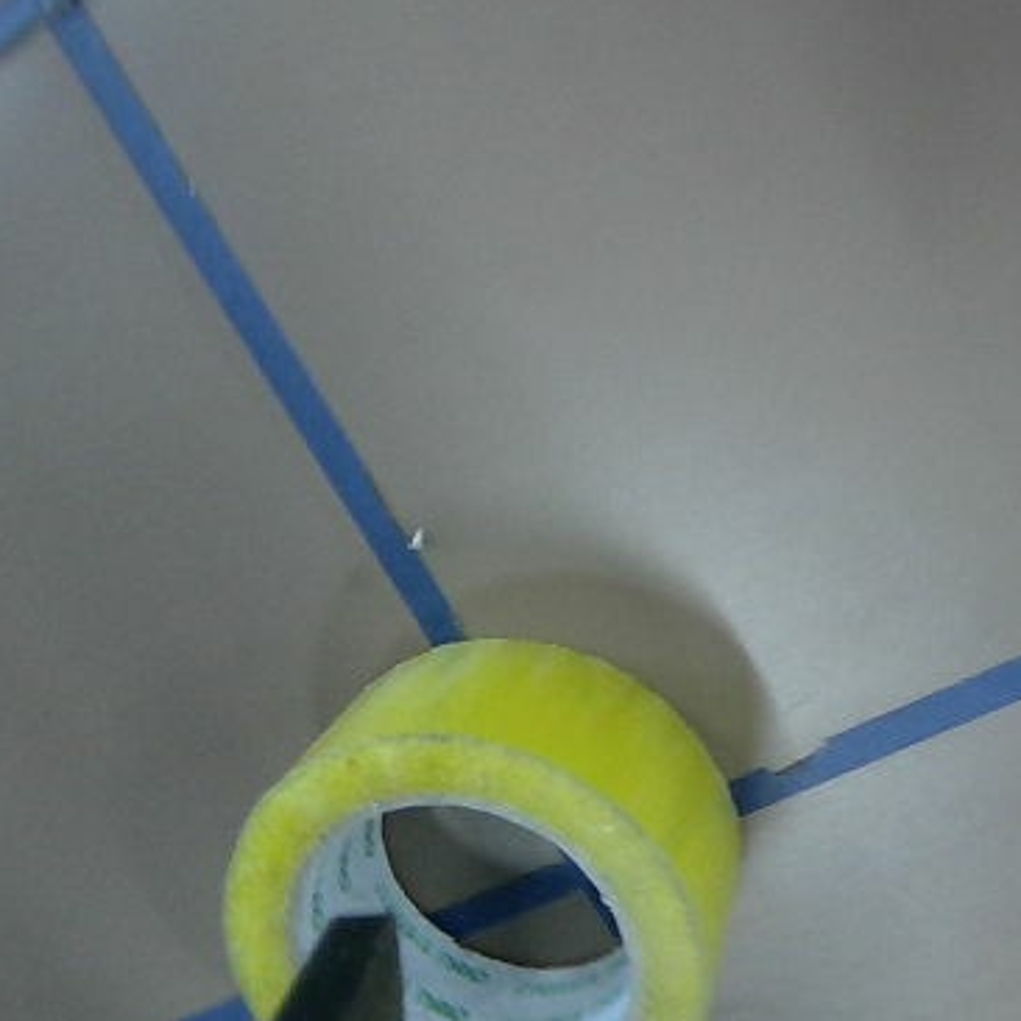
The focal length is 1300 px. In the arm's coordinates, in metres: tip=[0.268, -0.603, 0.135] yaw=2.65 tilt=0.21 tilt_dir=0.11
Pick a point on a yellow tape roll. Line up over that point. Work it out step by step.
Yellow tape roll: at (528, 732)
Where the gripper would land: (852, 579)
Offset right in the image: about -0.066 m
Offset up in the image: about -0.024 m
Image right, in the arm's axes = (cos(yaw), sin(yaw)) = (cos(2.65), sin(2.65)) = (-0.882, 0.472)
Image up, in the arm's axes = (-sin(yaw), cos(yaw)) = (-0.472, -0.882)
Move = offset right * image right + offset up * image up = -0.066 * (-0.882, 0.472) + (-0.024) * (-0.472, -0.882) = (0.070, -0.010) m
Goal = tip + move = (0.268, -0.603) + (0.070, -0.010) = (0.338, -0.613) m
Distance to move = sqrt(0.070^2 + (-0.010)^2) = 0.071 m
Lined up already (within 0.02 m)? 0.071 >= 0.02, so no
